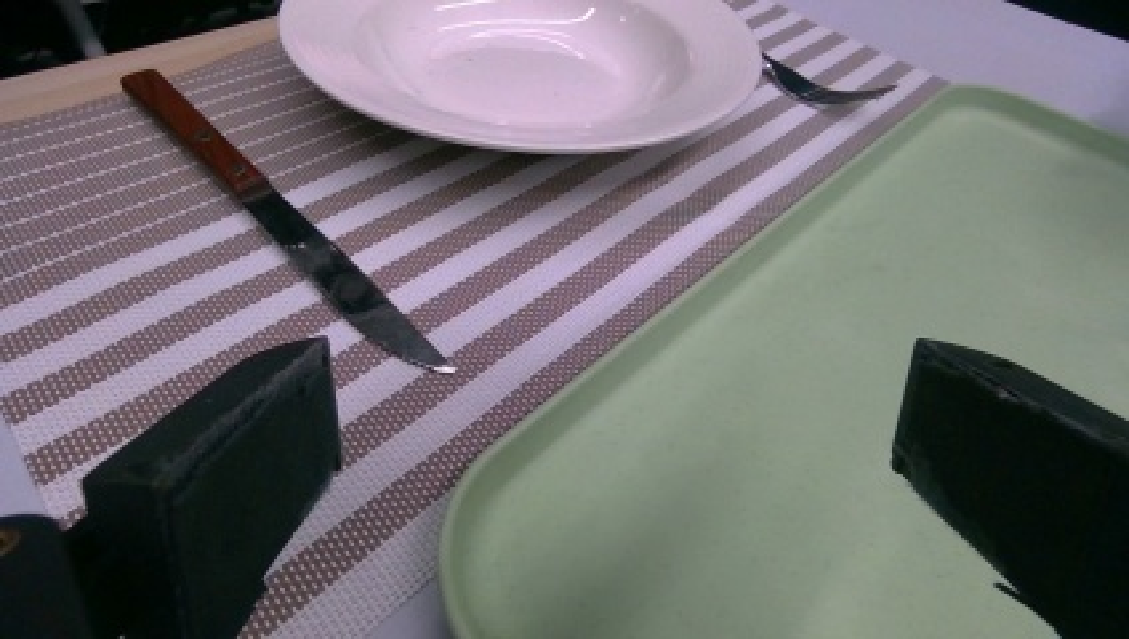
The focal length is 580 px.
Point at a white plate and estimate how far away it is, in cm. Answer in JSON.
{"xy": [541, 75], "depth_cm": 27.9}
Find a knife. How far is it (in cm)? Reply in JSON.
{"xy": [363, 302], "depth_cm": 18.6}
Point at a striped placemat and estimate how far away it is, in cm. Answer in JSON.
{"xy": [531, 251], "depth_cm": 21.2}
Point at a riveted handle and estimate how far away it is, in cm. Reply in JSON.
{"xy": [150, 89], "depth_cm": 23.9}
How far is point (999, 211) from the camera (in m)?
0.257
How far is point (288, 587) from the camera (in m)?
0.133
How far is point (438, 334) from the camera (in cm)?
18.4
